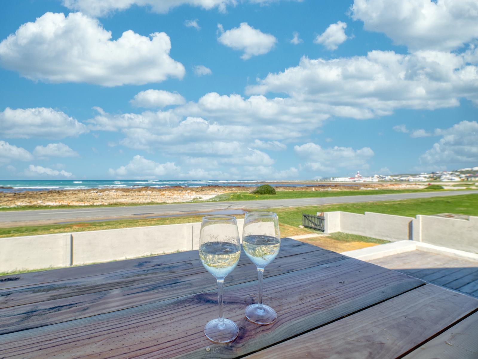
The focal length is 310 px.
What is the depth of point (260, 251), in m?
0.530
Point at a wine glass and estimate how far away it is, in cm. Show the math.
Location: (219, 267)
Edges: (218, 215), (221, 342)
Size in pixels = √((221 - 218)² + (342 - 215)²) = 127 px
Actual size ≈ 20.5 cm
Distance = focal length × actual size / size in pixels = 310 × 20.5 / 127 = 50.0 cm
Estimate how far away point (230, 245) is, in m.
0.513
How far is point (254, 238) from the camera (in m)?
0.536
